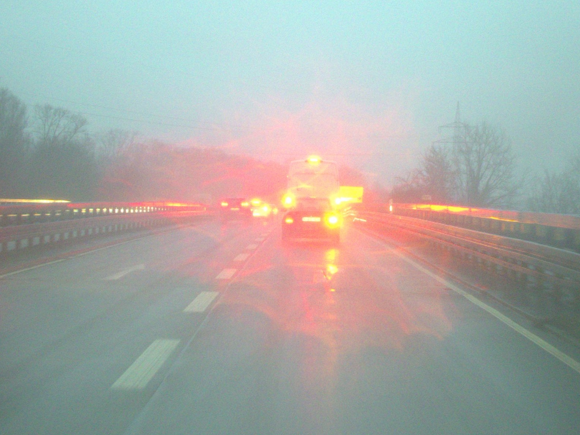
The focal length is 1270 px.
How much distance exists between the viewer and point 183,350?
11841 mm

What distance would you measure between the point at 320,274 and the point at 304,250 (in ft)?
2.65

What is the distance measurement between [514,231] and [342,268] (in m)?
13.6

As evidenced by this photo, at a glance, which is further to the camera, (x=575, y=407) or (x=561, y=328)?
(x=561, y=328)

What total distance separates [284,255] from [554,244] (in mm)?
16909

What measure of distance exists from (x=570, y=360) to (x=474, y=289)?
7841mm

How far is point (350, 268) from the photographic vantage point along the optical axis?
116ft

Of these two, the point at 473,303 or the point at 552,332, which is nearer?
the point at 552,332

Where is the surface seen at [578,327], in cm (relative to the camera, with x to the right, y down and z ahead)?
(314, 119, 1376)

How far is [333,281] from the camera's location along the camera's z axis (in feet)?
116

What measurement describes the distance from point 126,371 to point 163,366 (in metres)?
0.61

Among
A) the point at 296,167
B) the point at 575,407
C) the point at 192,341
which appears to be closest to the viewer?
the point at 575,407

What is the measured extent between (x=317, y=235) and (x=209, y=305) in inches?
737

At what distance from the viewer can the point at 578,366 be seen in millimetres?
11413

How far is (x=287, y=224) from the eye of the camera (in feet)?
116

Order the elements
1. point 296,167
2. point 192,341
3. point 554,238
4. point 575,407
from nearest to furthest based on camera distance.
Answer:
point 575,407 < point 192,341 < point 554,238 < point 296,167

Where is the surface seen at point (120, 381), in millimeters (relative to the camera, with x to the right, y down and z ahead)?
(-1331, 1279, 9960)

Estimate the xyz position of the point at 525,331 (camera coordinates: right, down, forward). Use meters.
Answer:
(2.60, 1.25, 13.97)

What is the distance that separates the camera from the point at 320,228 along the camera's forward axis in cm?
3538

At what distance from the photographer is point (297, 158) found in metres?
45.2

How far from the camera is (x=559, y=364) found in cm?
1174

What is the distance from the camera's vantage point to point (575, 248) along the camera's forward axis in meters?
17.7

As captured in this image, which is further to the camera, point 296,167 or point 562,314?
point 296,167
